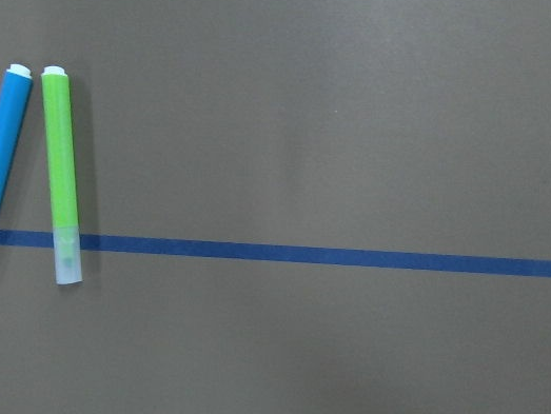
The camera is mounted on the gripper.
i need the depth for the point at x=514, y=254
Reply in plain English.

302mm from the camera.

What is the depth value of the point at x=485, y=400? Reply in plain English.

Close to 307mm.

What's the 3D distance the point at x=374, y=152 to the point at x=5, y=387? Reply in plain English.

~282mm

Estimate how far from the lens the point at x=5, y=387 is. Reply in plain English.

312mm.

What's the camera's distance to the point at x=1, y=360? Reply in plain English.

Depth: 311mm.

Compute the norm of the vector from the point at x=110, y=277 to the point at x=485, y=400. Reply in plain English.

Roughly 246mm.

